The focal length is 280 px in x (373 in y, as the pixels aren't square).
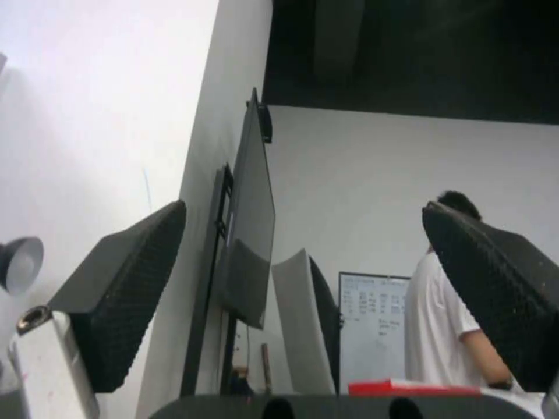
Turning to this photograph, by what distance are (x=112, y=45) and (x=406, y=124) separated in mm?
3011

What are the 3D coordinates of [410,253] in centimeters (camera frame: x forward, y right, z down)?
(288.2, 133.6, 33.7)

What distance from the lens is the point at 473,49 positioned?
285.9 cm

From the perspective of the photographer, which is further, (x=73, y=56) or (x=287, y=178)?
(x=287, y=178)

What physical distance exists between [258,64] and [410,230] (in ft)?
6.595

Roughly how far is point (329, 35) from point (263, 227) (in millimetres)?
1785

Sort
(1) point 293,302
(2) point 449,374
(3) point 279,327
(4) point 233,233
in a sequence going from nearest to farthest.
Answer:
(4) point 233,233 < (2) point 449,374 < (1) point 293,302 < (3) point 279,327

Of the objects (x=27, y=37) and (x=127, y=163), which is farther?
(x=27, y=37)

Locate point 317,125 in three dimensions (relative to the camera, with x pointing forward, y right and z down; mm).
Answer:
(3318, 442, -736)

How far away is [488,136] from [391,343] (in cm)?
208.0

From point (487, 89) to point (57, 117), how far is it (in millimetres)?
3767

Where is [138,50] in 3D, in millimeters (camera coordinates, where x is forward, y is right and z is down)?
(1123, -557, -473)

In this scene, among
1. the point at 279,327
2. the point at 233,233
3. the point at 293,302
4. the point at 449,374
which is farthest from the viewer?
the point at 279,327

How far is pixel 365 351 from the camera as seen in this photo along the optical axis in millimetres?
2667

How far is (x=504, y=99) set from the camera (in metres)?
3.081

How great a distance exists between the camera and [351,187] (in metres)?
3.103

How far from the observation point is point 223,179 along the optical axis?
107.3cm

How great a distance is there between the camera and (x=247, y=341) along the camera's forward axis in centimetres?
256.6

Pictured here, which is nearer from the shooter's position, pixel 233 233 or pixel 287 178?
pixel 233 233

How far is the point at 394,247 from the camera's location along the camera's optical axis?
2910mm

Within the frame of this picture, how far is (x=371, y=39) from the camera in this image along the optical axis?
2922 mm

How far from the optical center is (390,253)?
2.898 meters

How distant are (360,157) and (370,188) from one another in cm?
29.4
